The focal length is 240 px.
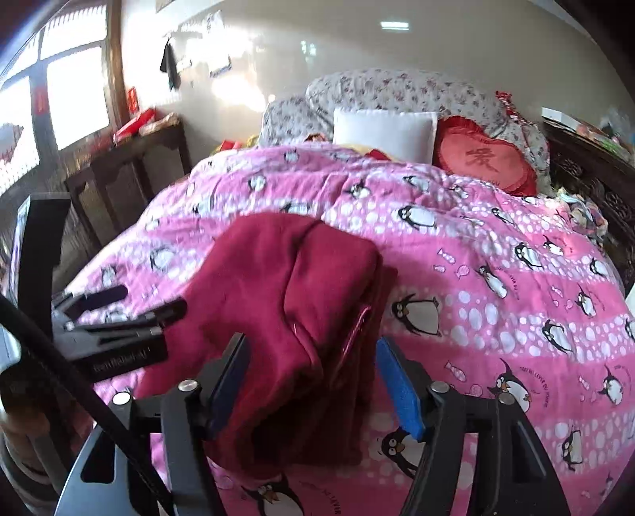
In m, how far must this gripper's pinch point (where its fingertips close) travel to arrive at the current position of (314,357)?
0.017

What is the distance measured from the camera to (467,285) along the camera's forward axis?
22.9 centimetres

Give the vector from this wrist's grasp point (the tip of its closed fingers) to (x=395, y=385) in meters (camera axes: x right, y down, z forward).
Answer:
(0.032, 0.009, -0.041)

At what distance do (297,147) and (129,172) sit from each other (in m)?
2.344

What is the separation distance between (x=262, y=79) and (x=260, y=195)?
1284 millimetres

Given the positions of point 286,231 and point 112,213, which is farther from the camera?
point 112,213

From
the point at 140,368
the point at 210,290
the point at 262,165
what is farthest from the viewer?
the point at 262,165

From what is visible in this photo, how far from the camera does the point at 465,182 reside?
44.0 cm

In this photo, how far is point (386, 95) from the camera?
0.756 m

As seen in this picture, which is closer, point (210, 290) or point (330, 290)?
point (330, 290)

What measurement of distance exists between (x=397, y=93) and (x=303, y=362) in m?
1.035

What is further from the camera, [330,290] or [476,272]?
[476,272]

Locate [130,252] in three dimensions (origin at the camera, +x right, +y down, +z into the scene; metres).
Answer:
(-0.330, -0.038, 0.352)

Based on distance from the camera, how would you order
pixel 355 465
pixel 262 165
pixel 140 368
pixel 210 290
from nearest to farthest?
pixel 140 368 → pixel 355 465 → pixel 210 290 → pixel 262 165

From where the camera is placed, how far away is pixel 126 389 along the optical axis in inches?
7.50

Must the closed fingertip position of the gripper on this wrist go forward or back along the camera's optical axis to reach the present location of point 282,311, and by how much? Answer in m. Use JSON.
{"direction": "forward", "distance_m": 0.053}

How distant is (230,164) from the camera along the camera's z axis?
506 mm

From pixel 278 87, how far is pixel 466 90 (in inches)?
40.94

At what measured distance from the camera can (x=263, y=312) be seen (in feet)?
0.610

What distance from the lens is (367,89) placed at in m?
0.774

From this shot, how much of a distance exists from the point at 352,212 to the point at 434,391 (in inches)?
11.96

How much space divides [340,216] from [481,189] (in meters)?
0.342

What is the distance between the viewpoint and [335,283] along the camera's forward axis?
18.9 cm

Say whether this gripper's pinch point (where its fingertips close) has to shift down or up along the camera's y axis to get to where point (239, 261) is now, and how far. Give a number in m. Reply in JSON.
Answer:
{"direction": "up", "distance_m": 0.048}

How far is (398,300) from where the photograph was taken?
24.3 cm

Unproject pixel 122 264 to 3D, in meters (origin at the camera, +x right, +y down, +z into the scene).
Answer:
(-0.334, -0.016, 0.334)

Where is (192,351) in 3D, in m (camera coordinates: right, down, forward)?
(-0.096, 0.062, 0.171)
